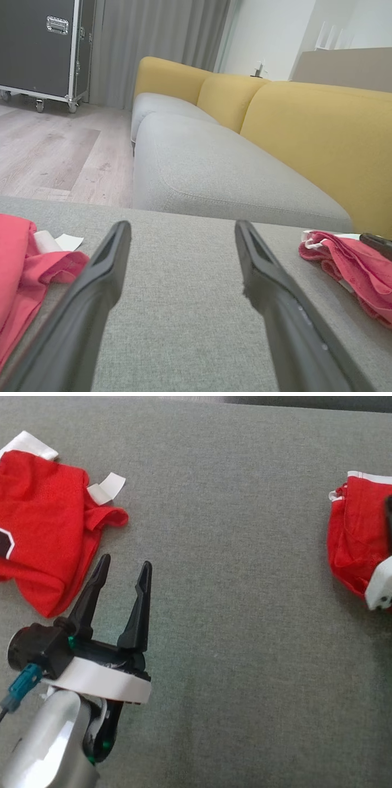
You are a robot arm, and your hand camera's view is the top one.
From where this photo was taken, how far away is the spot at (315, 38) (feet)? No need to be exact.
~6ft
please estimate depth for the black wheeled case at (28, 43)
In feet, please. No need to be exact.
~6ft
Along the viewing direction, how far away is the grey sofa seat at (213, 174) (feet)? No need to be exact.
~2ft
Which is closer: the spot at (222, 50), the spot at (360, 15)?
the spot at (360, 15)
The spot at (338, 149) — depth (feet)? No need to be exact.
~3ft
